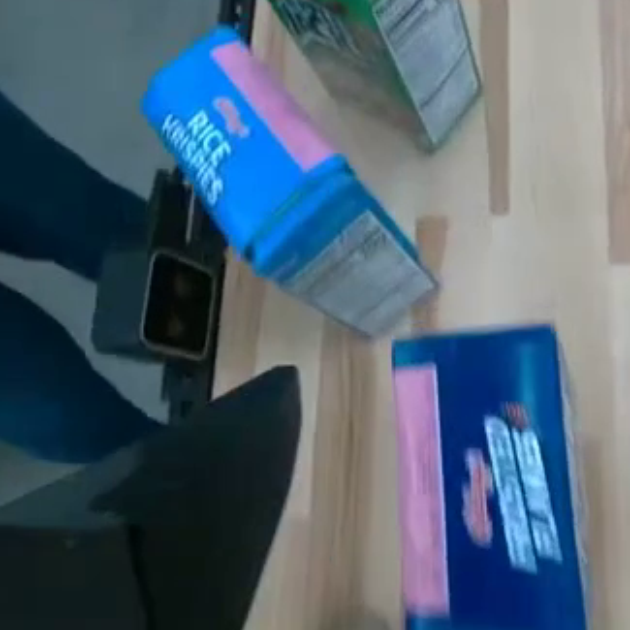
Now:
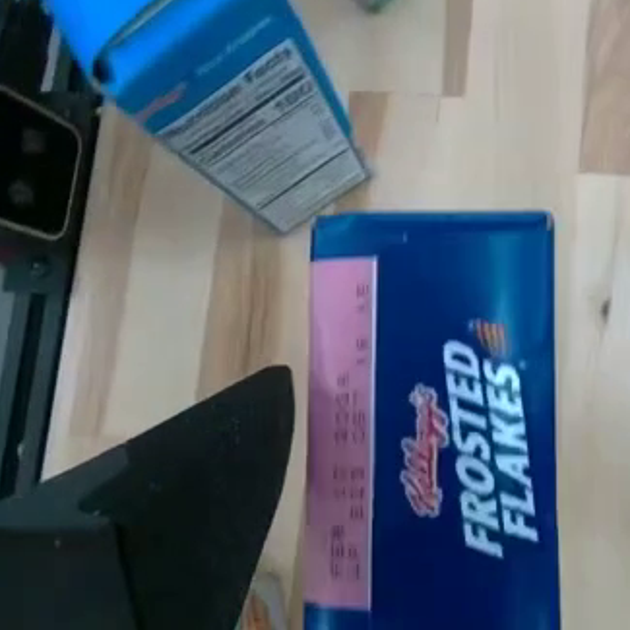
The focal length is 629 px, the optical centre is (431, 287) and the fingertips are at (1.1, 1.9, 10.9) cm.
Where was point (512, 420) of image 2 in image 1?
[535, 468]
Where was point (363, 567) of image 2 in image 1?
[442, 583]
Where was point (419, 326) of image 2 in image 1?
[468, 409]
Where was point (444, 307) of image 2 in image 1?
[485, 394]
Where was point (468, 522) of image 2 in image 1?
[511, 546]
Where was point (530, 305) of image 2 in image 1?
[543, 389]
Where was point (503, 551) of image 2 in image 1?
[537, 568]
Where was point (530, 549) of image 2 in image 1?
[556, 566]
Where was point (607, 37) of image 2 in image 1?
[622, 151]
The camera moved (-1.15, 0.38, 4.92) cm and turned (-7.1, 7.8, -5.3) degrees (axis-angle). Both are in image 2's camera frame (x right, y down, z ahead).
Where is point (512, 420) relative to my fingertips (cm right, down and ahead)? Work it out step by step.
Match in image 1: (535, 468)
Lens distortion: small
With the camera's turn undone = (535, 468) rotated by (7.1, -7.8, 5.3) degrees = (434, 389)
Shift in x = 434 - 512 = -78 px
Pixels from centre = 434 - 431 = 3 px
Depth = (focal length × move right - pixels from centre × move ahead) / shift = (629 × (-1.15) - 3 × 4.92) / (-78) = (-723.35 - 14.76) / (-78) = -738.11 / (-78) = 9.5 cm
Right of the camera = (x - centre x) × depth / focal length = (512 - 431) × 9.5 / 629 = 1.2 cm
Down from the camera = (y - centre y) × depth / focal length = (420 - 287) × 9.5 / 629 = 2.0 cm
Offset = (right, down, depth) - fingertips = (1.2, 2.0, 9.5) - (1.1, 1.9, 10.9) = (0.1, 0.1, -1.4) cm
If I closed now, would that point be between the fingertips? yes
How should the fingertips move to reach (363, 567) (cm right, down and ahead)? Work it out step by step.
Match in image 1: (442, 583)
Lens distortion: small
With the camera's turn undone = (442, 583) rotated by (7.1, -7.8, 5.3) degrees = (335, 491)
Shift in y = 491 - 567 = -76 px
Pixels from centre = 491 - 287 = 204 px
Depth = (focal length × move down - pixels from centre × move ahead) / shift = (629 × 0.38 - 204 × 4.92) / (-76) = (239.02 - 1003.68) / (-76) = -764.66 / (-76) = 10.1 cm
Right of the camera = (x - centre x) × depth / focal length = (363 - 431) × 10.1 / 629 = -1.1 cm
Down from the camera = (y - centre y) × depth / focal length = (567 - 287) × 10.1 / 629 = 4.5 cm
Offset = (right, down, depth) - fingertips = (-1.1, 4.5, 10.1) - (1.1, 1.9, 10.9) = (-2.2, 2.6, -0.8) cm
If I closed now, would that point be between the fingertips? no
